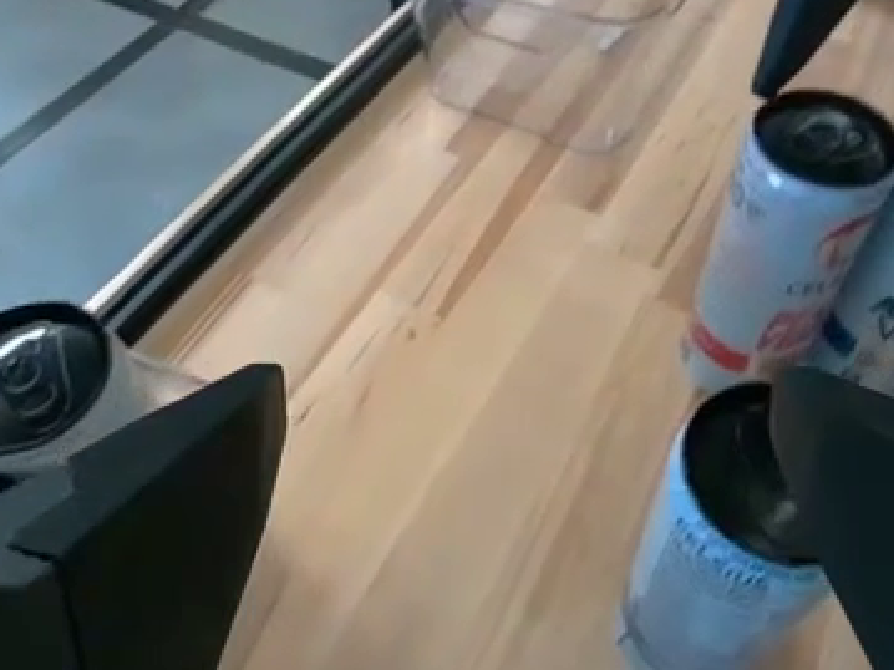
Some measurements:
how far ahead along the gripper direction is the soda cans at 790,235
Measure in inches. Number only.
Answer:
7.7
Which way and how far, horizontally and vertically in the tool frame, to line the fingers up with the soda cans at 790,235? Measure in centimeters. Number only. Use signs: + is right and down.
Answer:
11.2, 3.9
